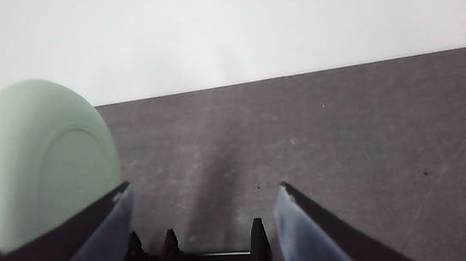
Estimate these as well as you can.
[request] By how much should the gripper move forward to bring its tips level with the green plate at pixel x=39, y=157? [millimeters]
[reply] 150 mm.
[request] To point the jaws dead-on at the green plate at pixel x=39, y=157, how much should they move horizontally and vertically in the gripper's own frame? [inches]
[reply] Left 5.0 in and down 2.5 in.
